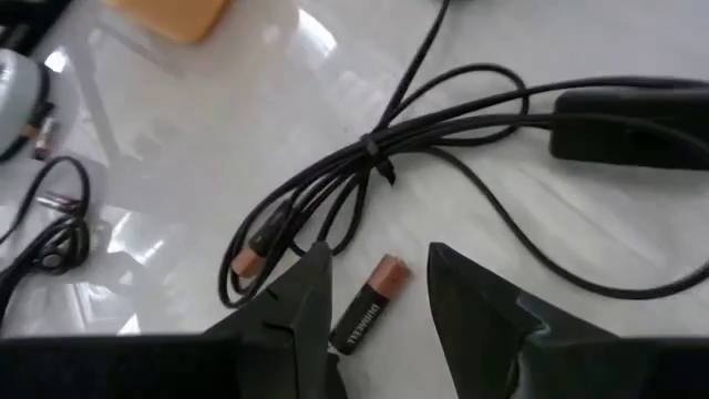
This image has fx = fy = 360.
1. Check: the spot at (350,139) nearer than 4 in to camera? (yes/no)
No.
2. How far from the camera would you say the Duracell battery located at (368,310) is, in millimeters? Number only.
168
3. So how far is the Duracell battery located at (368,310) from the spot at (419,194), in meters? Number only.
0.062
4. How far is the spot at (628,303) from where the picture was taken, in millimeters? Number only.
136
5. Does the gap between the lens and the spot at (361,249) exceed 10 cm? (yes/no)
Yes.
